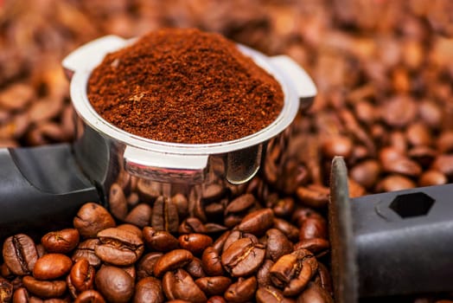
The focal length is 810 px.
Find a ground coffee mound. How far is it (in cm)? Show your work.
Position in the image: (184, 89)
Opposite edges: (89, 80), (283, 98)
Apparent span = sqrt((283 - 89)^2 + (98 - 80)^2) = 195 px
Real span: about 5.5 cm
Depth = focal length * real span / apparent span = 810 * 5.5 / 195 = 22.8 cm
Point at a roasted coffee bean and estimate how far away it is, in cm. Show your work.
Position in the image: (118, 247)
Opposite edges: (98, 245), (143, 250)
Apparent span = sqrt((143 - 98)^2 + (250 - 245)^2) = 45 px
Real span: about 1.2 cm
Depth = focal length * real span / apparent span = 810 * 1.2 / 45 = 21.6 cm
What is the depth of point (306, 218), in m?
0.236
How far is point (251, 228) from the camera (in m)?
0.223
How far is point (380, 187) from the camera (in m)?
0.252
